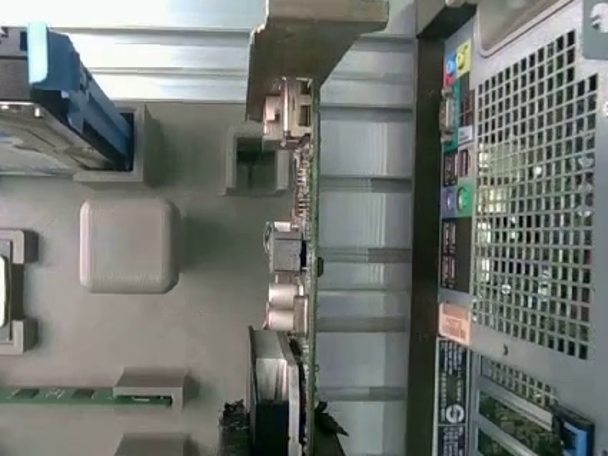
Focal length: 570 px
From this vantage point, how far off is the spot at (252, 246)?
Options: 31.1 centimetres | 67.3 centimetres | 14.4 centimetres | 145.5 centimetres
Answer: 31.1 centimetres
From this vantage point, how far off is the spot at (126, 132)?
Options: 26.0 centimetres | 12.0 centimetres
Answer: 26.0 centimetres
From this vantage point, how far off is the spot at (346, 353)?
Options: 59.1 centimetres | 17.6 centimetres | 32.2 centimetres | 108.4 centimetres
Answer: 32.2 centimetres
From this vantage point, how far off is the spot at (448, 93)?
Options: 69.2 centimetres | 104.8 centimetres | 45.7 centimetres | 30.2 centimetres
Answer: 30.2 centimetres
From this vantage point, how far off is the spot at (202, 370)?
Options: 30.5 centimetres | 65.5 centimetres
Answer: 30.5 centimetres
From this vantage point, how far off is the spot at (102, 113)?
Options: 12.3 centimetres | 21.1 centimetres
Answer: 21.1 centimetres
